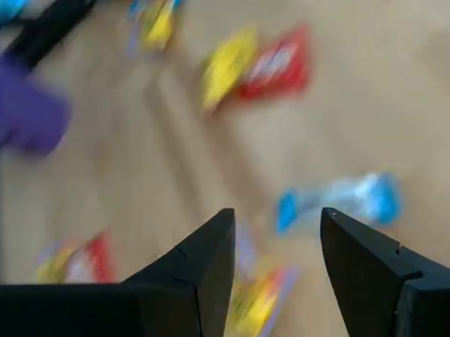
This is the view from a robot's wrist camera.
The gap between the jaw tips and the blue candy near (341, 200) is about 0.139m.
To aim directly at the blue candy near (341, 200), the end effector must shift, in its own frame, down.
